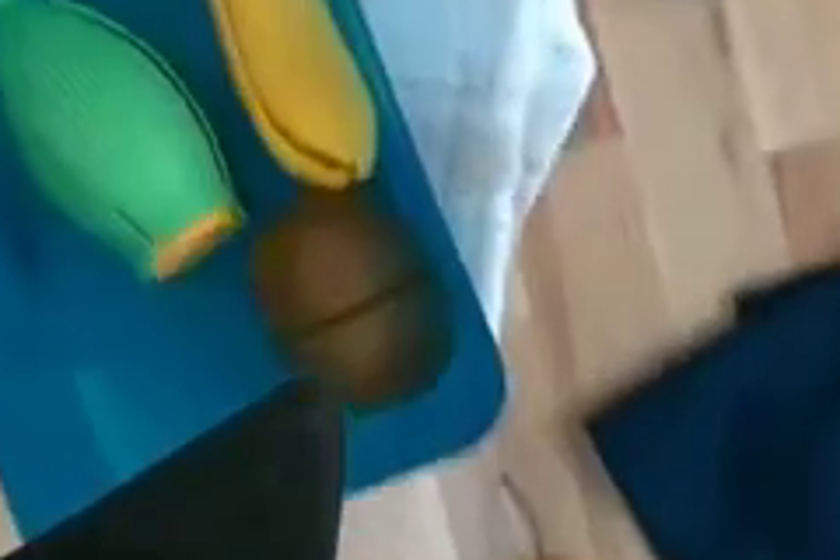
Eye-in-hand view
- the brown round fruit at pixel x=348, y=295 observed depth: 305 millimeters
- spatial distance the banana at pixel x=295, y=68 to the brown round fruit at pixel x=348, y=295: 65 millimeters
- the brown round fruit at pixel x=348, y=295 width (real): 46 millimeters
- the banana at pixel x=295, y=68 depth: 315 millimeters
